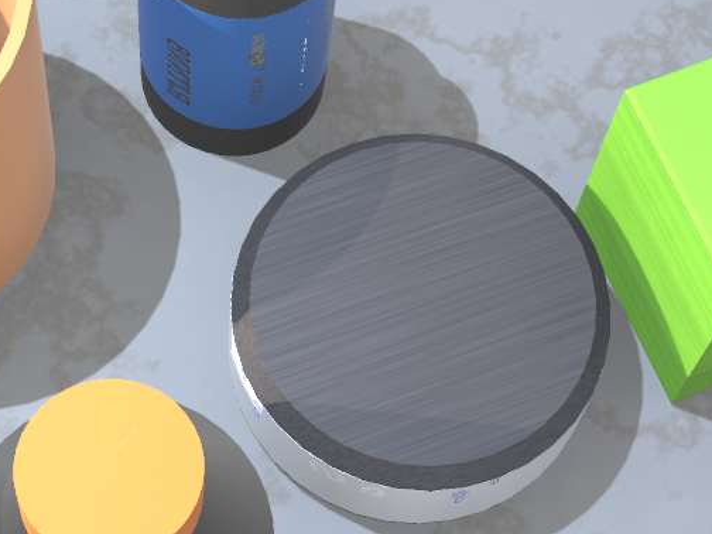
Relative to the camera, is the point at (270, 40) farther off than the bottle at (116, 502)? yes
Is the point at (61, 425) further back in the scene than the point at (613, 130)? no
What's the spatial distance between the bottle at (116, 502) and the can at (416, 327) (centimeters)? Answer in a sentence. I'd say 14.3 centimetres.
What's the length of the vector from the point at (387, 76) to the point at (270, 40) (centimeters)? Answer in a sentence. My estimate is 6.9 centimetres.
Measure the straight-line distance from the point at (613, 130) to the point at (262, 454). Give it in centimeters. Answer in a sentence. I'd say 10.9 centimetres.
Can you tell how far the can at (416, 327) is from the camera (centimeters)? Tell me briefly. Roughly 47.7 centimetres.
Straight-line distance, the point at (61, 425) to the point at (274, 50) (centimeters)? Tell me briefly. About 15.4 centimetres.
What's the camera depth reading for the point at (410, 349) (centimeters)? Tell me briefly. Looks like 47.5 centimetres.
